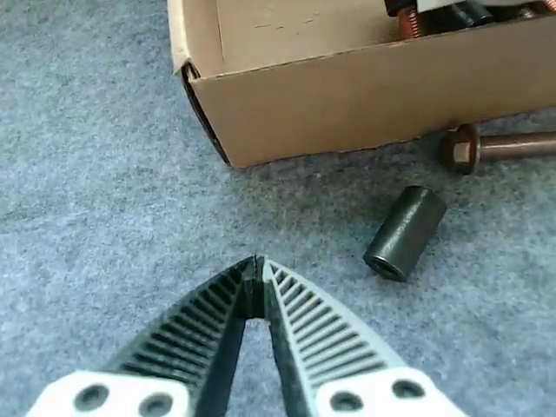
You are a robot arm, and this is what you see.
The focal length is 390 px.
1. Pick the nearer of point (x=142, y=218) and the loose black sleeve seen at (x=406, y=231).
the loose black sleeve seen at (x=406, y=231)
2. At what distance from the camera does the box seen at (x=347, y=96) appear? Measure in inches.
5.2 in
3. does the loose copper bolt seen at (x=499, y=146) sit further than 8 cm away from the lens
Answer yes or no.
yes
